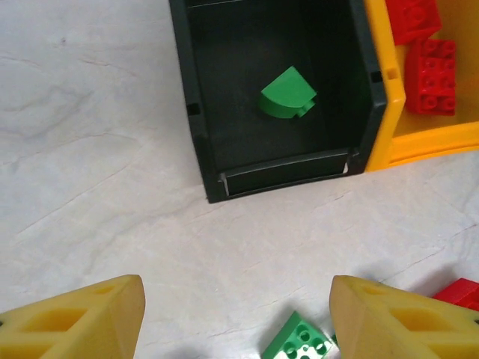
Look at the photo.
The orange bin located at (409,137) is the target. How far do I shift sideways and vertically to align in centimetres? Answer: Right by 12.5cm and up by 0.8cm
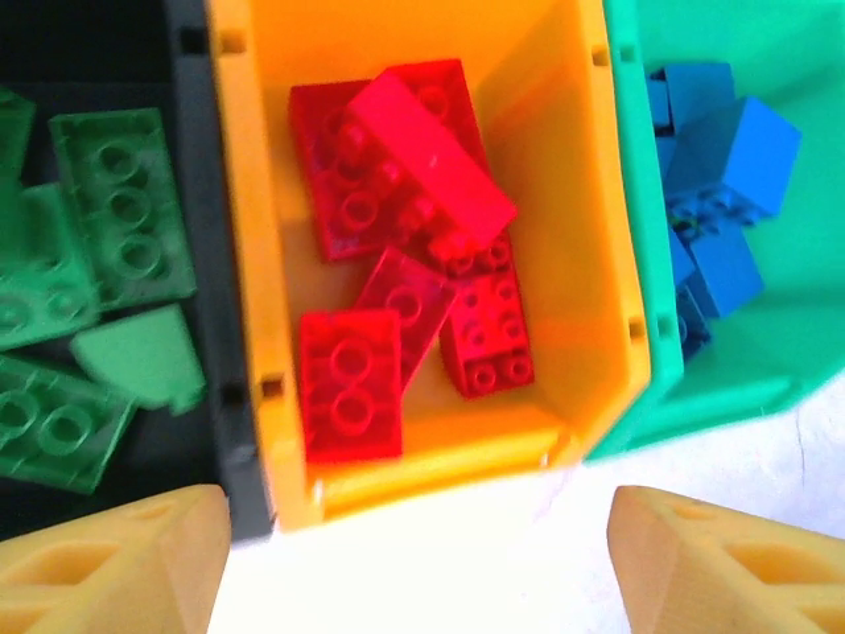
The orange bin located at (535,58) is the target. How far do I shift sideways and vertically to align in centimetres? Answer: Right by 4.4cm and up by 7.5cm
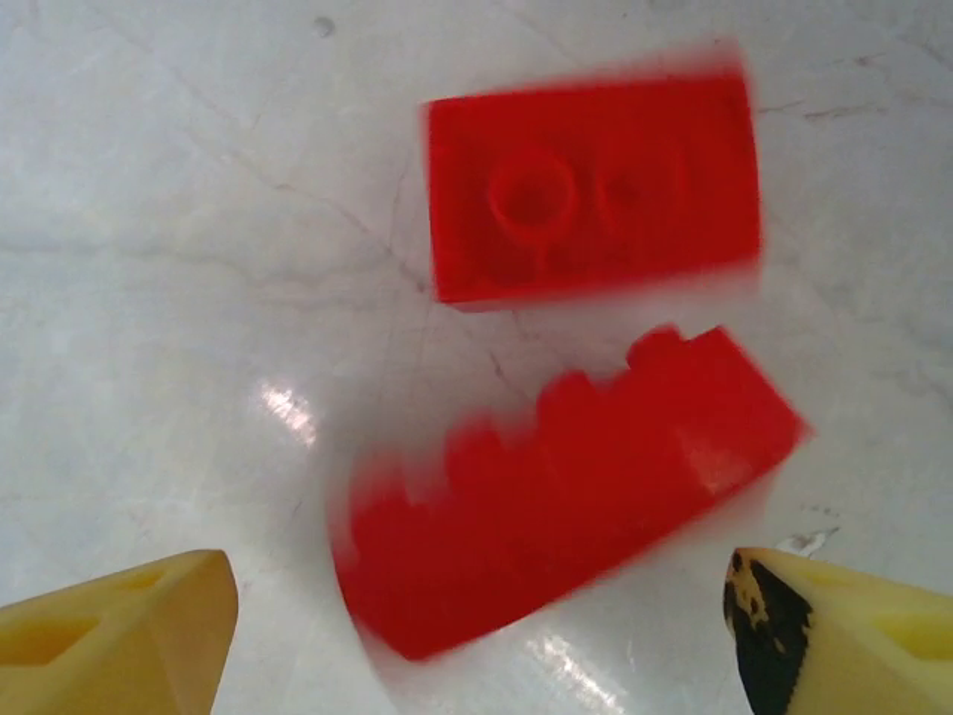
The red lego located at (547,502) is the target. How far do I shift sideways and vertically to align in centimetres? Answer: Right by 1.1cm and up by 1.1cm
